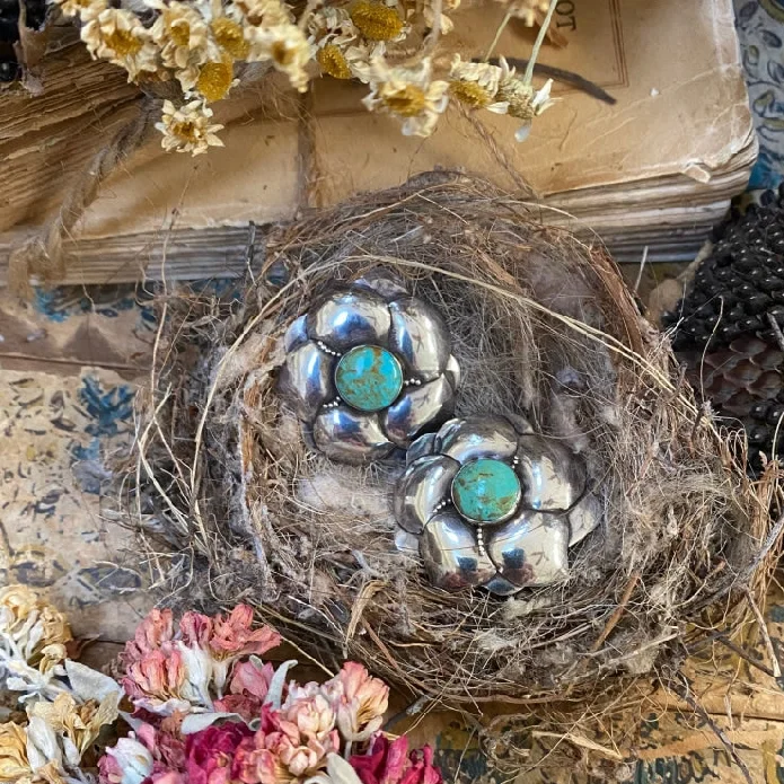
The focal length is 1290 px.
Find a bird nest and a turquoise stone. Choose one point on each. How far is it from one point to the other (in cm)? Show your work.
Bird nest: at (512, 368), depth ≈ 20.3 cm
Turquoise stone: at (485, 491), depth ≈ 19.1 cm
Gap in the image plane ≈ 2.0 cm
Depth gap = 20.3 − 19.1 = 1.2 cm
Distance = √(gap in the image plane² + depth gap²) = √(2.0² + 1.2²) = 2.3 cm
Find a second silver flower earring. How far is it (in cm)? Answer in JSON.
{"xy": [369, 371], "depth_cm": 19.3}
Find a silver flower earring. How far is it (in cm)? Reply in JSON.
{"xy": [492, 505], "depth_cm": 19.2}
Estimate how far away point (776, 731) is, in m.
0.197
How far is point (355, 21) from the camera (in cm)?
16.7
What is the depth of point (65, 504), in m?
0.204
